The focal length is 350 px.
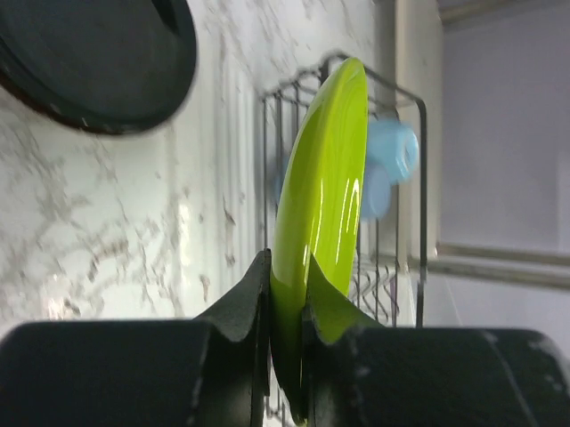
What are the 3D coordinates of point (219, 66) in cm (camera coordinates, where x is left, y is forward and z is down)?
(7.0, 34.6, -14.8)

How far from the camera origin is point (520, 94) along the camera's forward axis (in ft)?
2.160

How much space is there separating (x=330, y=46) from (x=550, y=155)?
465 millimetres

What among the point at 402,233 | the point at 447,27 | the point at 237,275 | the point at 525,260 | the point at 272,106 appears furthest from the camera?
the point at 447,27

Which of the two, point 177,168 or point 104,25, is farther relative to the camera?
point 177,168

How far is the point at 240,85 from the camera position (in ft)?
1.207

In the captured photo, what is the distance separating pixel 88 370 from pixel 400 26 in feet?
2.084

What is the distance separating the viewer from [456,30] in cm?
71.4

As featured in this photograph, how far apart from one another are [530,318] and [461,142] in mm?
374

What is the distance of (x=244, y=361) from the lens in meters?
0.061

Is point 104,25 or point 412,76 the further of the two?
point 412,76

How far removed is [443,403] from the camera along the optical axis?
0.030 m

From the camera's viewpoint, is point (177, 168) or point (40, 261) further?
point (177, 168)

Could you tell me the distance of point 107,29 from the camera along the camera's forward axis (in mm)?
242

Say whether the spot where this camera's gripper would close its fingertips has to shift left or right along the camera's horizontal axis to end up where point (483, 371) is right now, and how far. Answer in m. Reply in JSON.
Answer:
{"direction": "right", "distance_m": 0.019}

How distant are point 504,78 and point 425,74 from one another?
18.0cm

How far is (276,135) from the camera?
41.6 centimetres

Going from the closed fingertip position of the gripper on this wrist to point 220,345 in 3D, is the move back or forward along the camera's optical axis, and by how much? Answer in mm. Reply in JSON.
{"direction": "back", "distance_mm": 106}

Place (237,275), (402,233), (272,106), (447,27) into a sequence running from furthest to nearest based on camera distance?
(447,27) > (402,233) > (272,106) > (237,275)

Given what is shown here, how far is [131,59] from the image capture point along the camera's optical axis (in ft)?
0.839

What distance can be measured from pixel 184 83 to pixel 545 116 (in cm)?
66.6

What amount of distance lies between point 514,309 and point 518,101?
40.6 centimetres

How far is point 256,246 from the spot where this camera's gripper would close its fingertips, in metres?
0.250

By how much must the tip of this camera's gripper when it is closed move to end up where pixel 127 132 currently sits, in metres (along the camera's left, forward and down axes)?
(0.113, 0.095, -0.077)

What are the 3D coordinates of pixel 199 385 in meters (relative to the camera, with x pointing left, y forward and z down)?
(0.010, 0.039, 0.019)

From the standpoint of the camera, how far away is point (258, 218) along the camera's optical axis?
39.8 cm

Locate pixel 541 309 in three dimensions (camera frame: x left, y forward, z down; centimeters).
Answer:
(-48.4, 66.3, 18.1)
